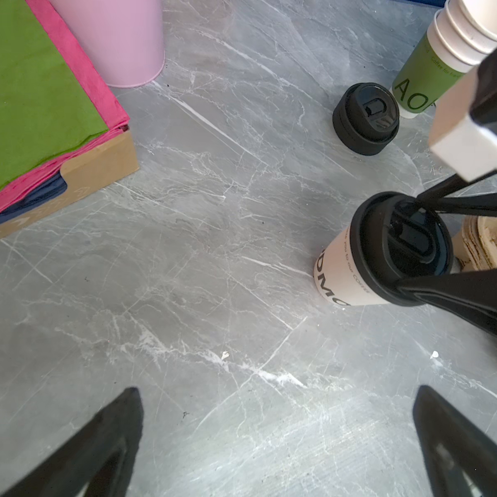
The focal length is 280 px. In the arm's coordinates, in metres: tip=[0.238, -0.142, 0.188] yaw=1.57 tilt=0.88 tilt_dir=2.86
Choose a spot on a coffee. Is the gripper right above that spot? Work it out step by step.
Coffee: at (348, 276)
Where the gripper would land: (214, 377)
Offset right in the picture ≈ 0.092 m
Offset up in the picture ≈ 0.072 m
Picture right, in the arm's axes = (cos(yaw), sin(yaw)) = (cos(1.57), sin(1.57)) = (0.001, 1.000)
Picture up, in the arm's axes = (-sin(yaw), cos(yaw)) = (-1.000, 0.001)
Move = offset right * picture right + offset up * picture up = 0.092 * (0.001, 1.000) + 0.072 * (-1.000, 0.001) = (-0.072, 0.092) m
Target = tip + move = (0.238, -0.142) + (-0.072, 0.092) = (0.166, -0.050) m
Length of the move = sqrt((-0.072)^2 + 0.092^2) = 0.117 m
Lined up (within 0.02 m)? 0.117 >= 0.02, so no
